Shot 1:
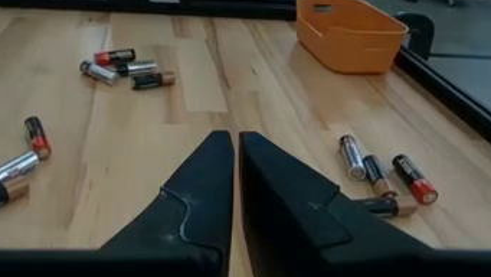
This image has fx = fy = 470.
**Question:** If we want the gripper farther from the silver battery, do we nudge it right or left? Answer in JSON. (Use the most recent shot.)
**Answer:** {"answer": "left"}

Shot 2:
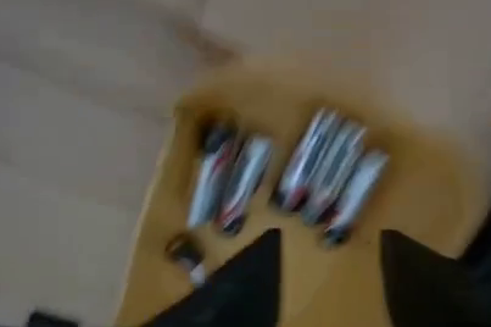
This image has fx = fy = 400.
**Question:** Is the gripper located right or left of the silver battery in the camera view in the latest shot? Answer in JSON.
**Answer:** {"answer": "left"}

